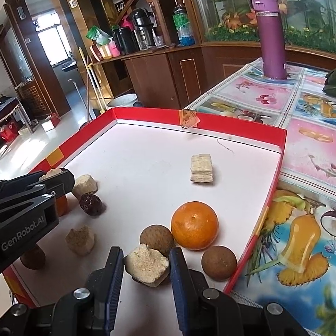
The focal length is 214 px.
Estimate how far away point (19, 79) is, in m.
3.345
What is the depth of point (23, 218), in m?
0.091
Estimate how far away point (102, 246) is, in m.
0.169
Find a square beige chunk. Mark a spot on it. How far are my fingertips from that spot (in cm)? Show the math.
Where the fingertips would meet: at (148, 256), depth ≈ 12.9 cm
Square beige chunk: at (202, 168), depth ≈ 17.5 cm
Ahead = object depth - fingertip depth = 17.5 - 12.9 = 4.6 cm
Right of the fingertips ≈ 4.6 cm
Down from the fingertips ≈ -6.1 cm
Straight-line distance = √(ahead² + right² + down²) = √(4.6² + 4.6² + (-6.1)²) = 8.9 cm
